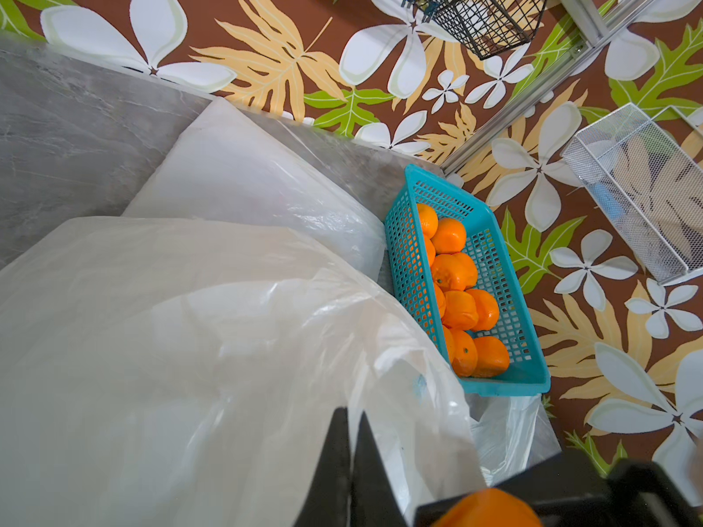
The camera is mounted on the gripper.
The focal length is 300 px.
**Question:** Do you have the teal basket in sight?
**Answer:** Yes

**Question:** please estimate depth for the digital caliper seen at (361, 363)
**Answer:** No digital caliper in this image

